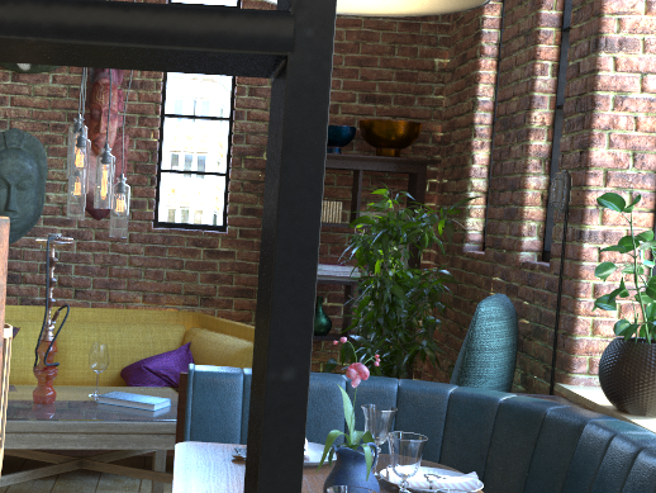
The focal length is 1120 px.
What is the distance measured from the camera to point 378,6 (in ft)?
9.24

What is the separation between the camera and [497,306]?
4.13 metres

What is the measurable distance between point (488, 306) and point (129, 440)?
4.81 feet

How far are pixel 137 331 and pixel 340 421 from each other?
2465mm

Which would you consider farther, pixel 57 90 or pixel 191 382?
pixel 57 90

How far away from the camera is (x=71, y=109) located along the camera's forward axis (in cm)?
606

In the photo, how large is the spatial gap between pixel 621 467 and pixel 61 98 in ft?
13.1

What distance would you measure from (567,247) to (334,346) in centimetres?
236

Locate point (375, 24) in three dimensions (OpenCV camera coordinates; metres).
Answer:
(0.25, -1.22, 6.25)

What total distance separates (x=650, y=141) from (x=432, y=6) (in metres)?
1.55

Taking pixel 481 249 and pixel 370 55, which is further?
pixel 370 55

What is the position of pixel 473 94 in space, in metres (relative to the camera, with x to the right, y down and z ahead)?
(0.70, -0.75, 5.67)

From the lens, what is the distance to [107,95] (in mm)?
5952

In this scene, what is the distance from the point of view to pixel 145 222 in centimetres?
614

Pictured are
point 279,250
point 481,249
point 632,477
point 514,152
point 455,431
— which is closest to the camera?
point 279,250

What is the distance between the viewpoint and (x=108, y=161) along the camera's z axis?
450 cm

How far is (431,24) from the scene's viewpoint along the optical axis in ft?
20.6

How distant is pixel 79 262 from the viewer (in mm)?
6103

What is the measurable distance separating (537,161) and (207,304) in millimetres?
2208

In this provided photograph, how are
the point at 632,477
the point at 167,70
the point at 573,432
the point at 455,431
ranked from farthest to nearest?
1. the point at 455,431
2. the point at 573,432
3. the point at 632,477
4. the point at 167,70

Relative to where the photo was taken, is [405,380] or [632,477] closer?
[632,477]

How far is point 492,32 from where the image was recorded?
5.64 m

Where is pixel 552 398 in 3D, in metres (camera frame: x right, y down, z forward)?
(0.75, 0.52, 3.92)
